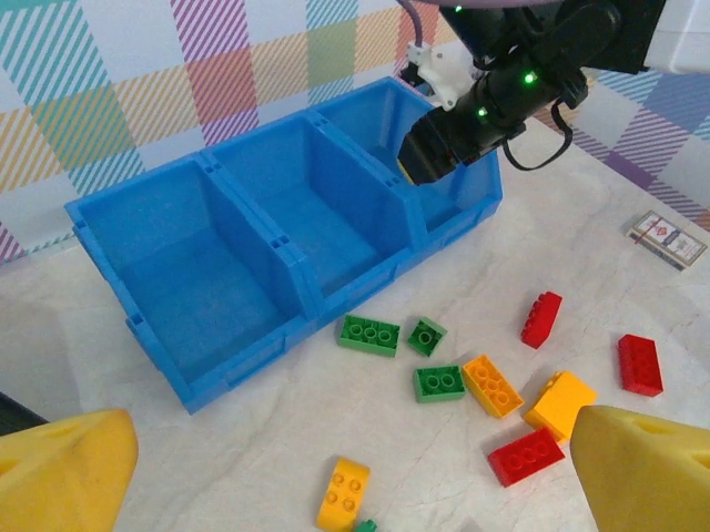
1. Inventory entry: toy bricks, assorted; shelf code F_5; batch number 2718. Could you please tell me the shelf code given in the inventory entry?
The shelf code is F_5.
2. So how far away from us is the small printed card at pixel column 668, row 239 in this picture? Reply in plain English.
In camera coordinates, the small printed card at pixel column 668, row 239 has a depth of 60.5 centimeters.
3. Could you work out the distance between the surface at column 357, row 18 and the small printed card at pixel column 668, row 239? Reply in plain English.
distance from the surface at column 357, row 18 to the small printed card at pixel column 668, row 239 is roughly 54.4 centimeters
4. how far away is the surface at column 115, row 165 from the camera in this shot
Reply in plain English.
In camera coordinates, the surface at column 115, row 165 has a depth of 55.4 centimeters.
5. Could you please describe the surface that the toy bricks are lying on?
A pale, marble-patterned surface
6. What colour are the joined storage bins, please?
Blue
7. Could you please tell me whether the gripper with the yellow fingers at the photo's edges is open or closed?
Open
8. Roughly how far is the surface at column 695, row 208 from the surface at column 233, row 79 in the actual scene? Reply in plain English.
The estimated distance from the surface at column 233, row 79 to the surface at column 695, row 208 is 75.2 centimeters.
